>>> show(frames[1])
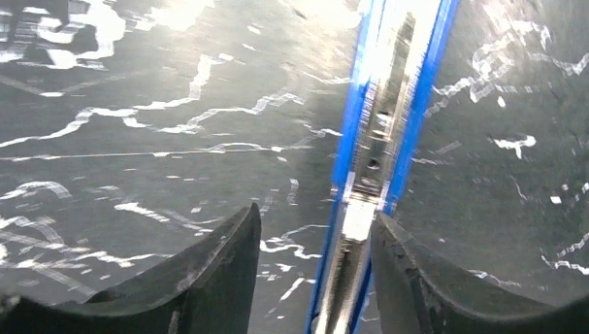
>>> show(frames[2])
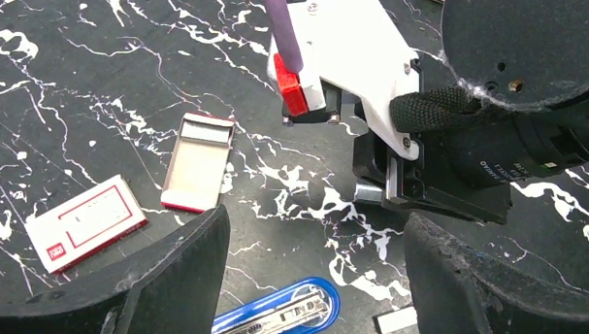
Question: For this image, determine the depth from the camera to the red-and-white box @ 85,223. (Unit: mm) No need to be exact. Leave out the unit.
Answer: 293

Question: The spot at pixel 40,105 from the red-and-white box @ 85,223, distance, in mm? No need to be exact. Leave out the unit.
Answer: 107

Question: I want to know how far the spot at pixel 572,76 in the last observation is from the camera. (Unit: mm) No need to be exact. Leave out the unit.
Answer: 90

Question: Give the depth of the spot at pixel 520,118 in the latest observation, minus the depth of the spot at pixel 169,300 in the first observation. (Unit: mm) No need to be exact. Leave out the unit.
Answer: 94

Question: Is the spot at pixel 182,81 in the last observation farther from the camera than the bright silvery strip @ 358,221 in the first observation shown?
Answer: Yep.

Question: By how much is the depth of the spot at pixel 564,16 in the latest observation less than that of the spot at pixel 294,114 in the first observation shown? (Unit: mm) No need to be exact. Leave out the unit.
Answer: 101

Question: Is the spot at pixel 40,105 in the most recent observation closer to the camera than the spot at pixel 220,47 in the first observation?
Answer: Nope.

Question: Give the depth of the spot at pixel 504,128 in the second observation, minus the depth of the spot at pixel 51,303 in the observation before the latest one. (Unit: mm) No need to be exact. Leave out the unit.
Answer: -78

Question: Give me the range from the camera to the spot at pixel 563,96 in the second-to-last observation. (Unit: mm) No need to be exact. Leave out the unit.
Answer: 167

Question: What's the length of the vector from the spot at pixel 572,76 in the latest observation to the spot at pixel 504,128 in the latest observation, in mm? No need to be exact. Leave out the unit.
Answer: 88

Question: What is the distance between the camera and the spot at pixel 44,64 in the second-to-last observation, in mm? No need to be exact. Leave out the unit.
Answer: 213

